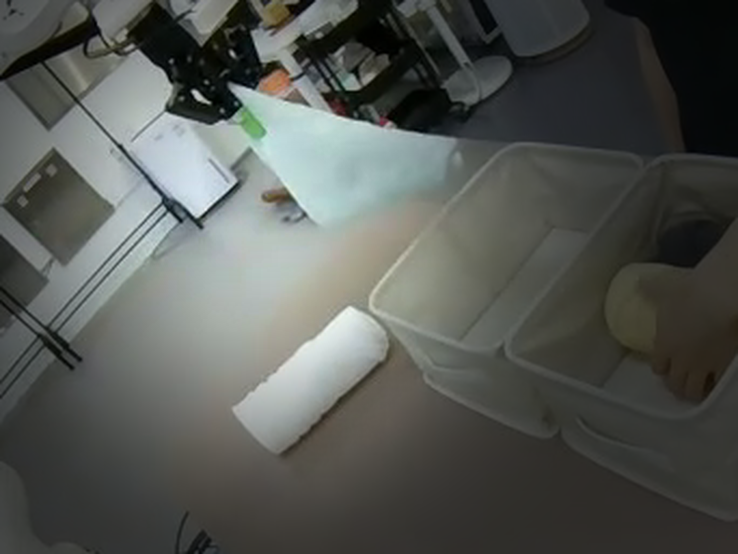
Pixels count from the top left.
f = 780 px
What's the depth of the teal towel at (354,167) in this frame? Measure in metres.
0.805 meters or so.
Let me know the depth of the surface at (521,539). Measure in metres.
Depth: 0.695 meters.
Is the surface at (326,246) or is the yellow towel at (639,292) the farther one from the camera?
The surface at (326,246) is deeper.
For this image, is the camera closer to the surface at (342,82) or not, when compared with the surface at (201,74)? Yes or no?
No.
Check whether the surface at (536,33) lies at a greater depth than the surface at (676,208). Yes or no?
Yes.
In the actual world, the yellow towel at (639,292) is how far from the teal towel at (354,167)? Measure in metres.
~0.311 meters
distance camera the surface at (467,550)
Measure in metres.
About 0.724 meters.
